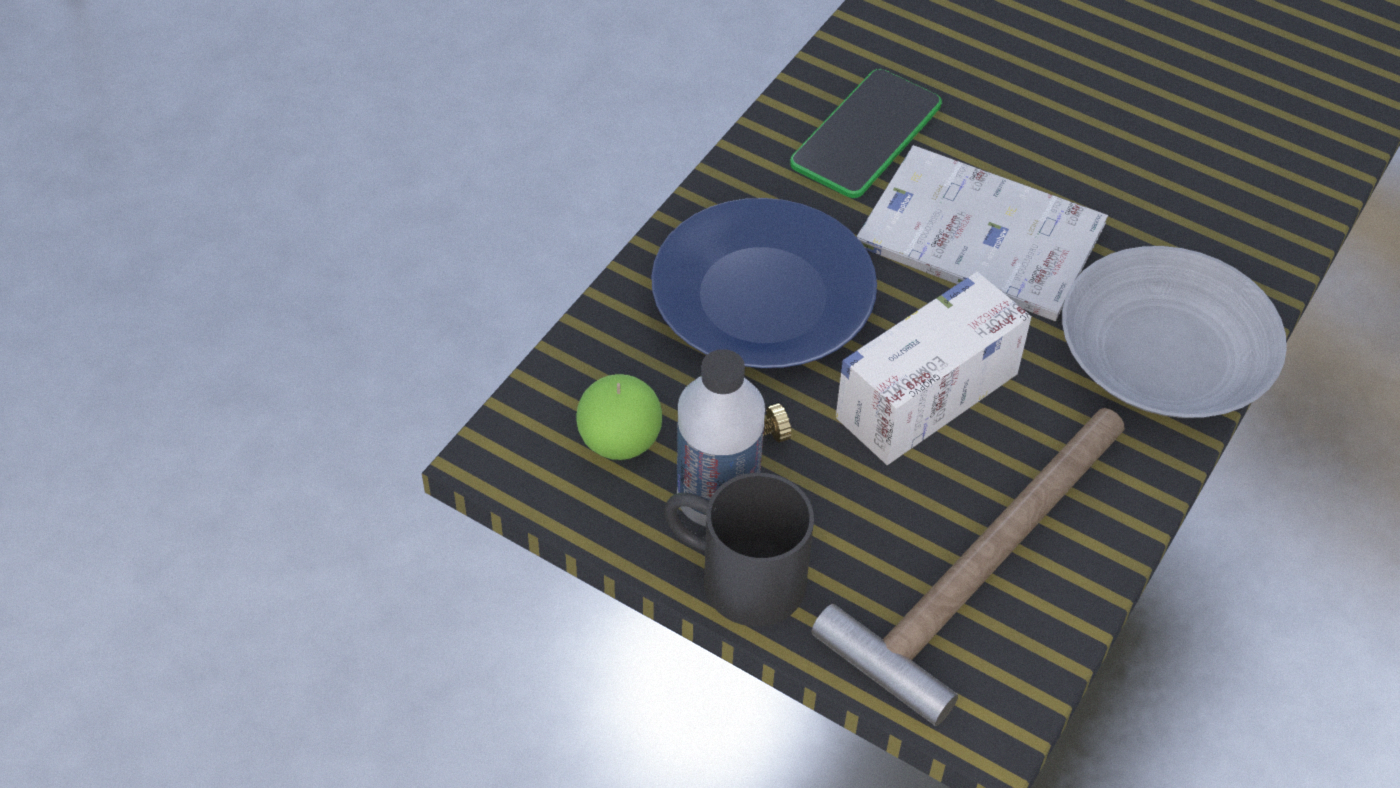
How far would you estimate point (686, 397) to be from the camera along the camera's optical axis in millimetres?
1349

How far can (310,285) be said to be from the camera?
2647mm

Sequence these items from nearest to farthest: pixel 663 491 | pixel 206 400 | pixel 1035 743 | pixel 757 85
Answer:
pixel 1035 743 < pixel 663 491 < pixel 206 400 < pixel 757 85

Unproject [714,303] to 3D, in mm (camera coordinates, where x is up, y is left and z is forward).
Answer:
(74, -12, 1553)

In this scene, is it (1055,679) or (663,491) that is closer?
(1055,679)

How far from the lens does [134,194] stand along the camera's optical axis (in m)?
2.75

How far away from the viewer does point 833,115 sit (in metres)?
1.69

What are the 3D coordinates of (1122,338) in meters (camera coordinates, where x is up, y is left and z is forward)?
(0.045, -0.342, 1.538)

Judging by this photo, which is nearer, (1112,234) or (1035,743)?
(1035,743)

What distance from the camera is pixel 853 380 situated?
4.705 ft

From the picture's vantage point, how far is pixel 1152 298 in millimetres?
1561

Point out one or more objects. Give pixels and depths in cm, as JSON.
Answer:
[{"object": "book", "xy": [982, 230], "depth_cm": 160.0}, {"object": "hammer", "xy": [961, 581], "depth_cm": 136.8}]

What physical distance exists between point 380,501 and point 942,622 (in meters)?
1.22

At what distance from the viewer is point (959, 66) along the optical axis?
1.74 meters

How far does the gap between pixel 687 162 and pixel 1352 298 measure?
96.8 cm

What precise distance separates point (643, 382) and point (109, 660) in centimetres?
111.6

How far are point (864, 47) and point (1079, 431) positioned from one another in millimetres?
476

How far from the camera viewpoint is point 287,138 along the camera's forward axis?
111.14 inches
